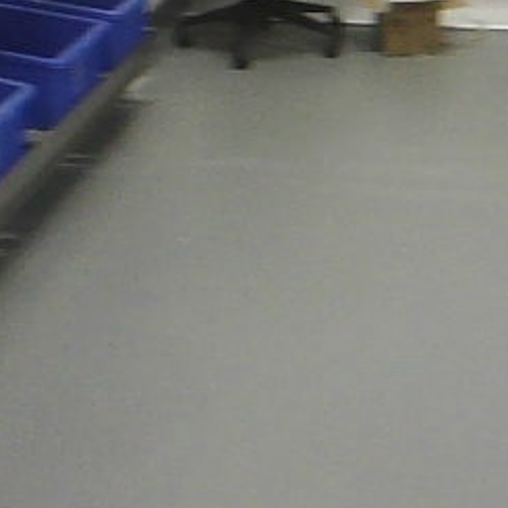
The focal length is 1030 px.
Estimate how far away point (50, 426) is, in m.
1.656
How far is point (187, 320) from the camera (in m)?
1.941
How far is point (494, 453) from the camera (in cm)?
155.2
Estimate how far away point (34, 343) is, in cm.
186.5
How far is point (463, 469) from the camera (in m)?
1.521
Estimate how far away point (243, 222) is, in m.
2.349
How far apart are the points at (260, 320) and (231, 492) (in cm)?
50.3
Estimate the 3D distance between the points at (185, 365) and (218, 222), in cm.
57.8
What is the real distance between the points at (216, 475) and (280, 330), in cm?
44.9
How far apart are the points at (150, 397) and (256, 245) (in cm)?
55.4
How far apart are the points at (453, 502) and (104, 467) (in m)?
0.517
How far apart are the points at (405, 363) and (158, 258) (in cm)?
66.1
